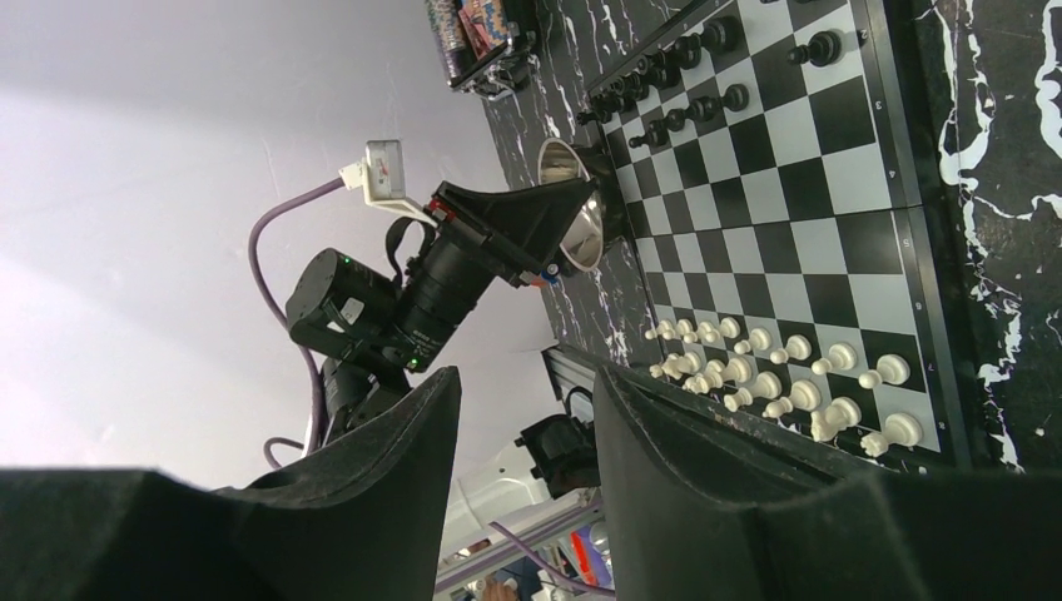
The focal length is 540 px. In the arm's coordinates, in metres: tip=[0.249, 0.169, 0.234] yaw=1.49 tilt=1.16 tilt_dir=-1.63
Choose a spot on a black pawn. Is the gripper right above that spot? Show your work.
Black pawn: pixel (820, 53)
Going straight down, the gripper lands at: (1030, 189)
Offset right in the picture ≈ -0.103 m
Offset up in the picture ≈ 0.009 m
Picture right, in the arm's axes = (cos(yaw), sin(yaw)) = (cos(1.49), sin(1.49)) = (0.081, 0.997)
Picture up, in the arm's axes = (-sin(yaw), cos(yaw)) = (-0.997, 0.081)
Move = offset right · picture right + offset up · picture up = -0.103 · (0.081, 0.997) + 0.009 · (-0.997, 0.081) = (-0.017, -0.102) m
Target = tip + move = (0.249, 0.169) + (-0.017, -0.102) = (0.232, 0.067) m
Length of the move = √((-0.017)² + (-0.102)²) = 0.103 m
Lined up (within 0.02 m)? 0.103 ≥ 0.02, so no
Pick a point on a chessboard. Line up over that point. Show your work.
Chessboard: pixel (754, 115)
Going straight down, the gripper lands at: (1030, 189)
Offset right in the picture ≈ -0.135 m
Offset up in the picture ≈ -0.044 m (measured parallel to the ground, though from here the point appears above the landing spot)
Picture right, in the arm's axes = (cos(yaw), sin(yaw)) = (cos(1.49), sin(1.49)) = (0.081, 0.997)
Picture up, in the arm's axes = (-sin(yaw), cos(yaw)) = (-0.997, 0.081)
Move = offset right · picture right + offset up · picture up = -0.135 · (0.081, 0.997) + (-0.044) · (-0.997, 0.081) = (0.033, -0.138) m
Target = tip + move = (0.249, 0.169) + (0.033, -0.138) = (0.282, 0.031) m
Length of the move = √(0.033² + (-0.138)²) = 0.142 m
Lined up to begin with (within 0.02 m)? 0.142 ≥ 0.02, so no
